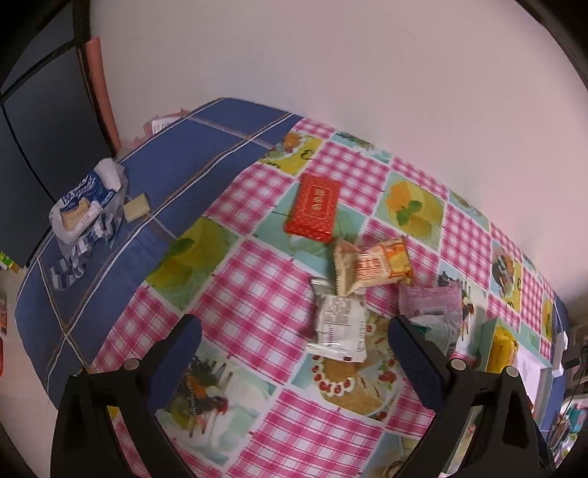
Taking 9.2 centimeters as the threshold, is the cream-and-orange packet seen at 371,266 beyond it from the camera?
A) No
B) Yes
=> B)
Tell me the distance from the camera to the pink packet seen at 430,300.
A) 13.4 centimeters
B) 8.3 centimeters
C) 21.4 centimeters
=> C)
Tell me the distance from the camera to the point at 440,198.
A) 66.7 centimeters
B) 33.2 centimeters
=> B)
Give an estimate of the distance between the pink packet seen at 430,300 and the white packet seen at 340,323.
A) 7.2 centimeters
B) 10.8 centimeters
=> B)
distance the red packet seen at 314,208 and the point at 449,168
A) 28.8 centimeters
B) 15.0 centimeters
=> A)
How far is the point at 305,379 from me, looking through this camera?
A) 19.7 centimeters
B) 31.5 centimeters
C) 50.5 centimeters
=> A)
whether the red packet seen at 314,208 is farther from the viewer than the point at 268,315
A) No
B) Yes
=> B)
